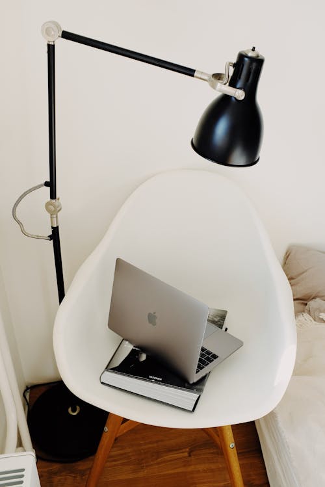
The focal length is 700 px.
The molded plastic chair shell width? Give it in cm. 61 cm
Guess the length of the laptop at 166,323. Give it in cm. 32 cm
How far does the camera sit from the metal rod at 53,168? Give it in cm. 165 cm
